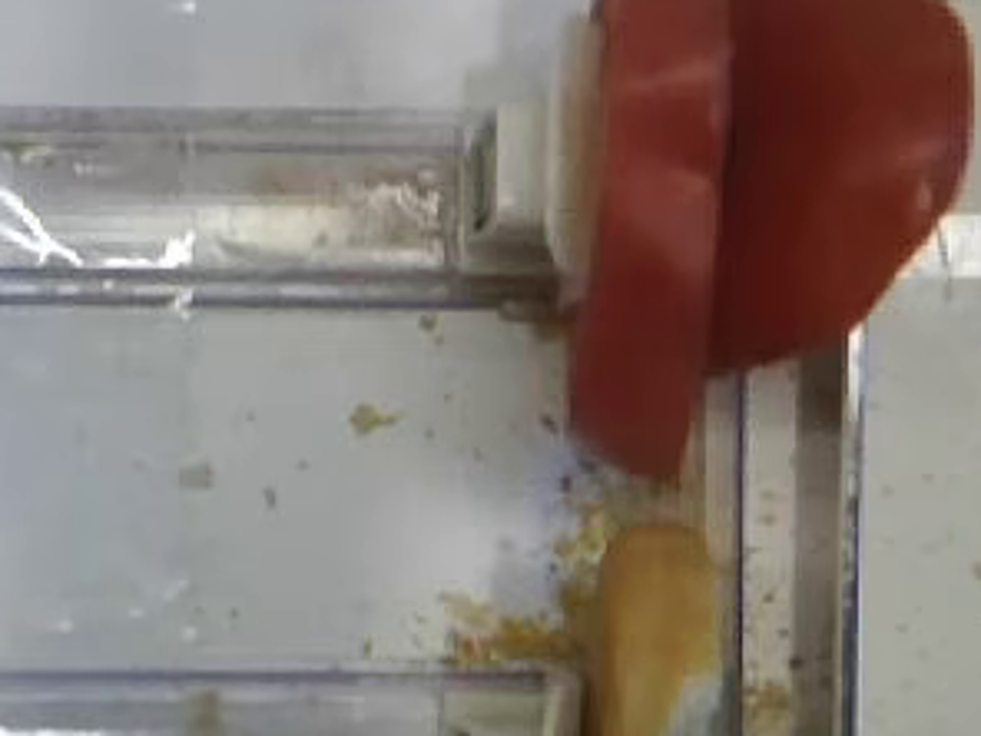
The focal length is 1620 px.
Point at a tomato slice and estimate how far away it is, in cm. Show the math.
Pixel: (853, 67)
Opposite edges: (732, 157), (963, 167)
Span in the image = sqrt((963 - 732)^2 + (167 - 157)^2) = 231 px
Physical span ≈ 3.2 cm
Distance = focal length * physical span / span in the image = 1620 * 3.2 / 231 = 22.4 cm
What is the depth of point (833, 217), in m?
0.231
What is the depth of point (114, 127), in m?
0.301
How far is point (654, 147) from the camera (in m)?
0.230
